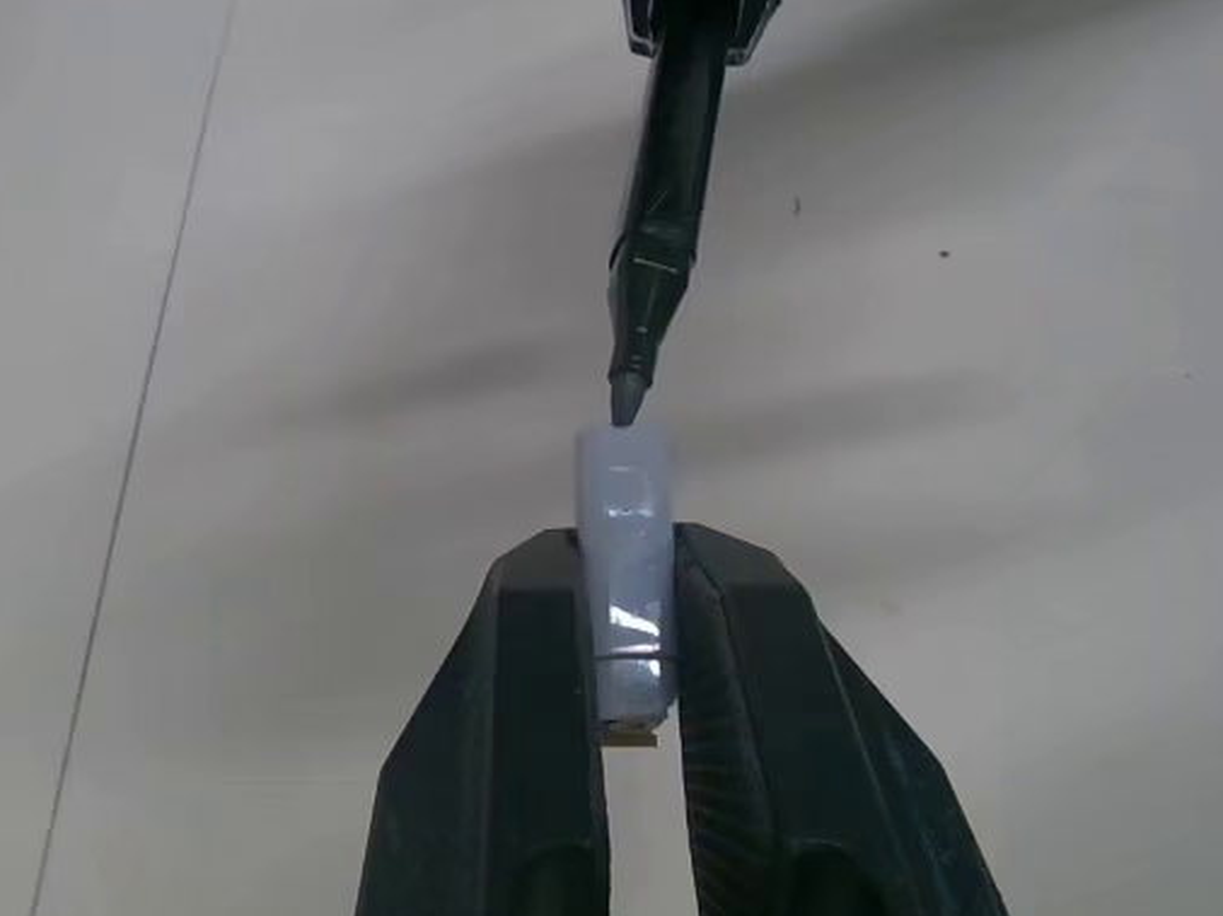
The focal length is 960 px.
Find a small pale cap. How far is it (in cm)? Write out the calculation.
Location: (627, 535)
Edge pixels: (616, 426), (640, 725)
Apparent size = sqrt((640 - 616)**2 + (725 - 426)**2) = 300 px
Physical size ~ 3.1 cm
Distance = focal length * physical size / apparent size = 960 * 3.1 / 300 = 9.9 cm
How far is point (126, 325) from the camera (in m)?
0.322
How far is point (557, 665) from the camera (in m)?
0.073
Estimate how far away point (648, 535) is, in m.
0.094
